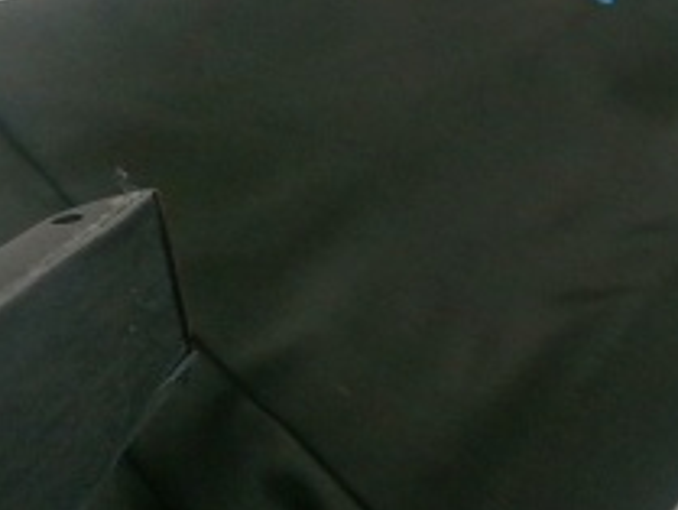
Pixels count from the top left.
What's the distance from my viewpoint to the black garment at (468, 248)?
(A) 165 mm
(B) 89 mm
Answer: A
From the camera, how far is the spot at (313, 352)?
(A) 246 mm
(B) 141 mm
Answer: B
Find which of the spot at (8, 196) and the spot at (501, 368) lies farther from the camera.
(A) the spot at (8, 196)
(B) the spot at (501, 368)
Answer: A
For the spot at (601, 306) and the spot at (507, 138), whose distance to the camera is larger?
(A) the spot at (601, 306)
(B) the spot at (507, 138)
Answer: B
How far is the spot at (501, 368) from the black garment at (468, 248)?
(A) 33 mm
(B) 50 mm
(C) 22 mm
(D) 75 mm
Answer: A
